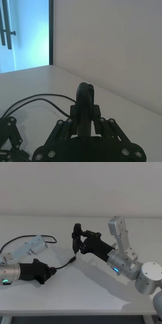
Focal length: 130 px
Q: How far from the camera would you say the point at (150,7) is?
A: roughly 37.9 centimeters
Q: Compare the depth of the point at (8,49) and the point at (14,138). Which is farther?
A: the point at (8,49)
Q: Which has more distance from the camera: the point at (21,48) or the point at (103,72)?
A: the point at (21,48)
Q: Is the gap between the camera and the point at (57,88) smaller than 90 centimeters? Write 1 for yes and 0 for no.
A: 1
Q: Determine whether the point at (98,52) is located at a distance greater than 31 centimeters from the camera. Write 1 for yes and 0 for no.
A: 1
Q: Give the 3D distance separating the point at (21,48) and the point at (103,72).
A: roughly 85.3 centimeters
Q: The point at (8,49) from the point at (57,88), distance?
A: roughly 105.4 centimeters
